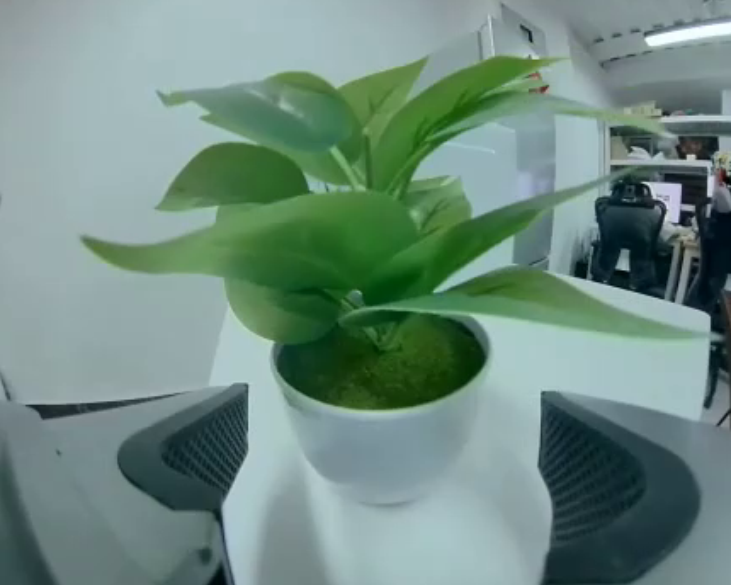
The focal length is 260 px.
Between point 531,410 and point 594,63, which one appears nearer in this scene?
point 531,410

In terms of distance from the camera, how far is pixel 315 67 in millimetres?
910

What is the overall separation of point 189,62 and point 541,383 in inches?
56.78

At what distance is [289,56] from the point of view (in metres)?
0.858

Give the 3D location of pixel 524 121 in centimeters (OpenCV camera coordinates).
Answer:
(53.4, -57.8, 67.2)

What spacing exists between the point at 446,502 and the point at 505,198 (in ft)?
1.282

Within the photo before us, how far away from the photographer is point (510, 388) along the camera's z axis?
17.3cm

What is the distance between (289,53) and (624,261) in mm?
2349

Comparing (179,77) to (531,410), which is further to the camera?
(179,77)

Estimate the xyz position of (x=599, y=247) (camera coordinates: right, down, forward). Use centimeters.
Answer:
(171.9, -30.6, 145.6)

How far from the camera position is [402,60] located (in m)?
1.023

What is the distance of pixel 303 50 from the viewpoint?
2.836ft

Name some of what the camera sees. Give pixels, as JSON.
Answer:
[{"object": "small white pot", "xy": [381, 429]}]

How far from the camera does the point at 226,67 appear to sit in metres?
0.787

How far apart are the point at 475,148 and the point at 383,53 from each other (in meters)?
1.201

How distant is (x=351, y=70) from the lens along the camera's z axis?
965 millimetres

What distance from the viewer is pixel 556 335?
0.229m

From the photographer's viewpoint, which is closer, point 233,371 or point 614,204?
point 233,371
